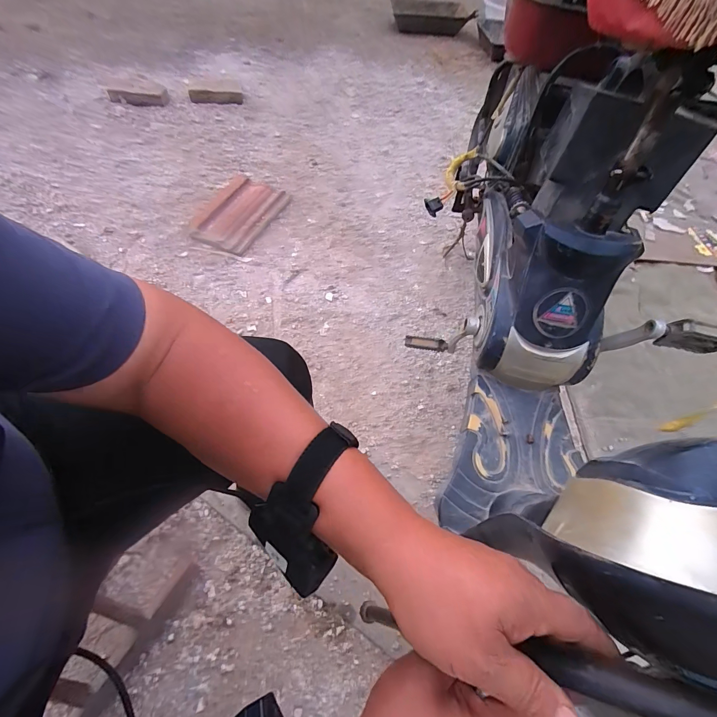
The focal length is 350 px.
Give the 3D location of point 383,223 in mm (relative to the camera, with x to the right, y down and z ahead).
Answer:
(87, -482, 1256)

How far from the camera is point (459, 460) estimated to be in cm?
59.8

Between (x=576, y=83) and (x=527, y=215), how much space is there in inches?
10.31

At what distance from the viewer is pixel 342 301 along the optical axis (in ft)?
3.518

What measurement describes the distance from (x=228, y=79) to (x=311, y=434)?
217.1cm

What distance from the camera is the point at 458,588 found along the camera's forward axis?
0.195m

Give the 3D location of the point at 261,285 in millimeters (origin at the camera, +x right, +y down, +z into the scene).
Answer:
(-298, -222, 1077)

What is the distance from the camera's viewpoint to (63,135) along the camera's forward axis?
1441 mm

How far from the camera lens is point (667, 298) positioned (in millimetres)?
1131

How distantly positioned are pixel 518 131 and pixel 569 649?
0.812 metres

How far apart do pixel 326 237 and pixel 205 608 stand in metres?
1.051

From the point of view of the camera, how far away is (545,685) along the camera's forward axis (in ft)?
0.628

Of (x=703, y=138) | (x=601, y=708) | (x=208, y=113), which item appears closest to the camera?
(x=601, y=708)

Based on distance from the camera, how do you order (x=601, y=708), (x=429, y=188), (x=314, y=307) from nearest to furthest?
(x=601, y=708), (x=314, y=307), (x=429, y=188)

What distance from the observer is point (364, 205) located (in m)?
1.310

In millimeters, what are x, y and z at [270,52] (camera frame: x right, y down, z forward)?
(-500, -1736, 1998)

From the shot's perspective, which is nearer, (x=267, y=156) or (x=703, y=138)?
(x=703, y=138)

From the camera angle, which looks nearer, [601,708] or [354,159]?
[601,708]

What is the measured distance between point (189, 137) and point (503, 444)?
66.12 inches

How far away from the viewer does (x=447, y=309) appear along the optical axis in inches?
42.38

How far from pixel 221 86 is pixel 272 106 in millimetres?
318

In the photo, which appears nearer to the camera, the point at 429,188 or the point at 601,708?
the point at 601,708

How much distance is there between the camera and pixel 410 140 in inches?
61.86
